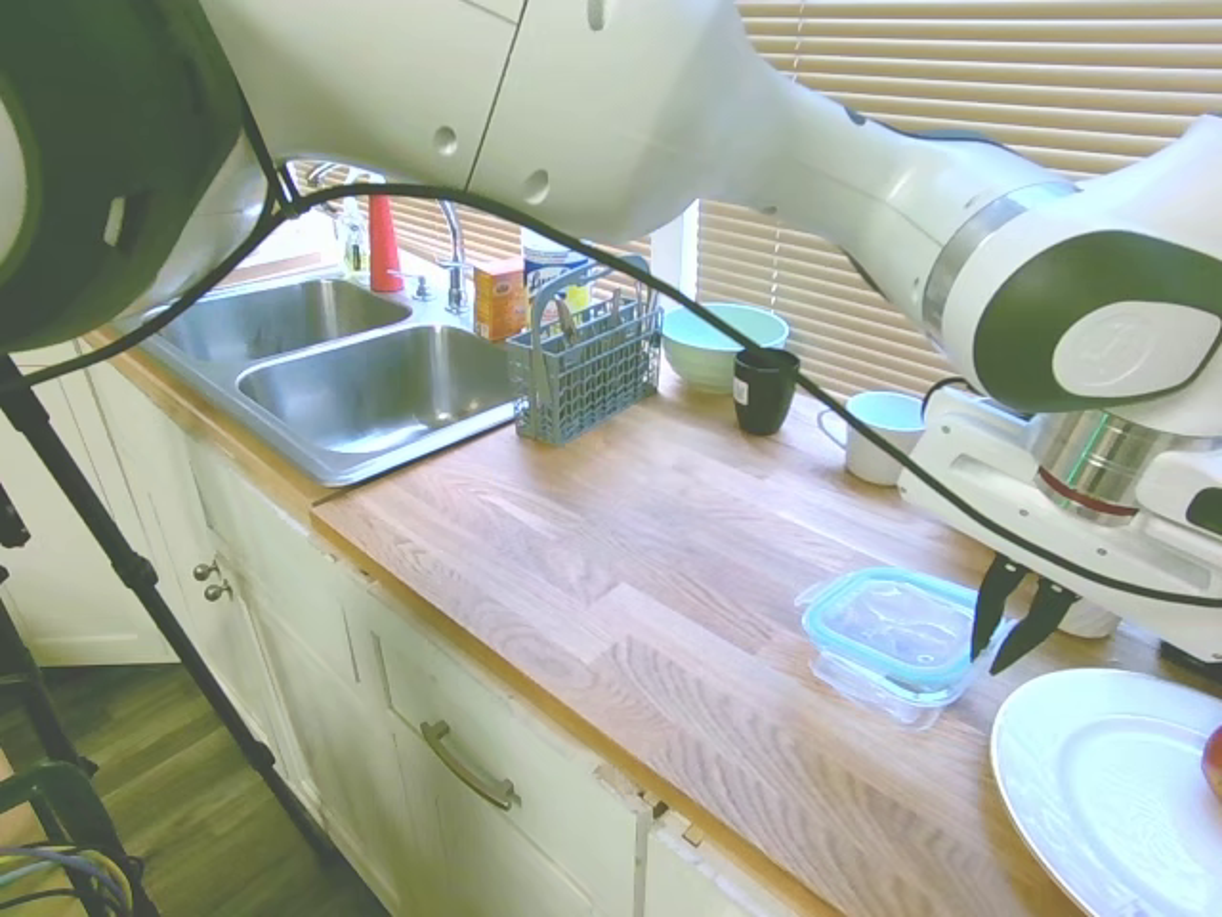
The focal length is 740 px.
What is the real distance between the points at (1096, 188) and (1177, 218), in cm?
3.2
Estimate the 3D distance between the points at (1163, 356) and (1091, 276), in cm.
5.1
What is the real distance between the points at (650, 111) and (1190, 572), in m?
0.372
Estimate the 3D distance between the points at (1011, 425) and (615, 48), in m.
0.339
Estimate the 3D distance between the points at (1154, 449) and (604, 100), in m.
0.314
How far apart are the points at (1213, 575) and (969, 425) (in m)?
0.140
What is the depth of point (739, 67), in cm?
25.0
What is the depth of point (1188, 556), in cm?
38.7
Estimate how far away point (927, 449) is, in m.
0.472
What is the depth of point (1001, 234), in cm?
31.4
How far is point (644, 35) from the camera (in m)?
0.218
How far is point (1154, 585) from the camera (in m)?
0.402
